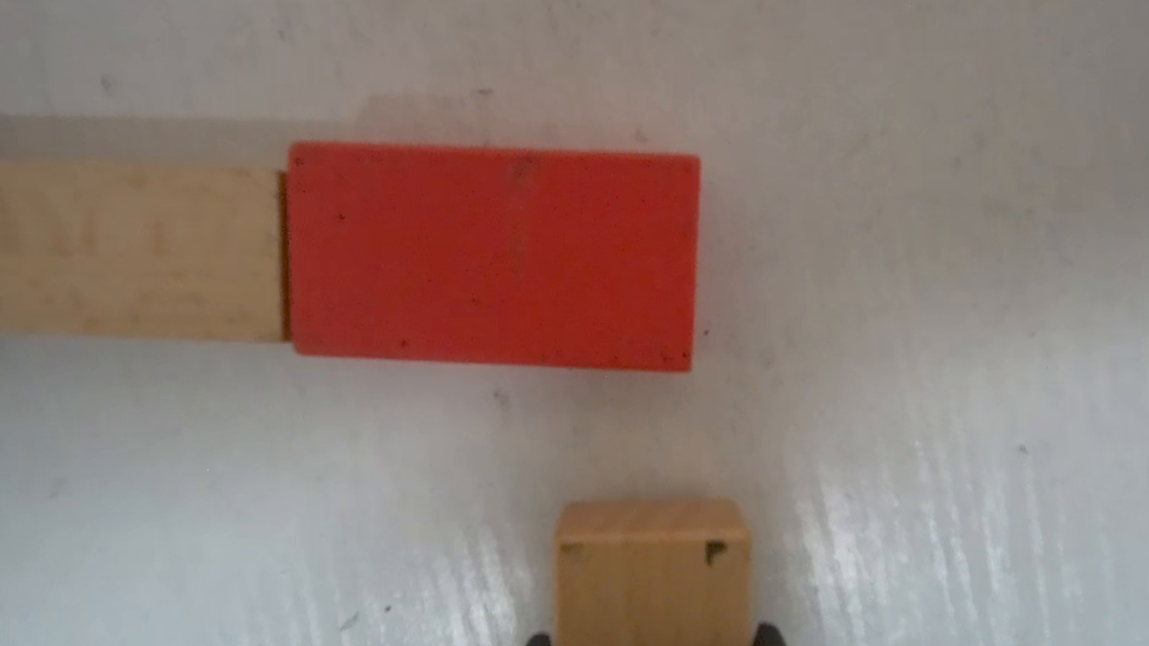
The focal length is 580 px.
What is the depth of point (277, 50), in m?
0.097
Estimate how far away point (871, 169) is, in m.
0.096
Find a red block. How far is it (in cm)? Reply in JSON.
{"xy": [458, 252], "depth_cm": 8.9}
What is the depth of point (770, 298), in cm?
10.0
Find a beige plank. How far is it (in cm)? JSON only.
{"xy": [651, 644], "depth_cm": 8.7}
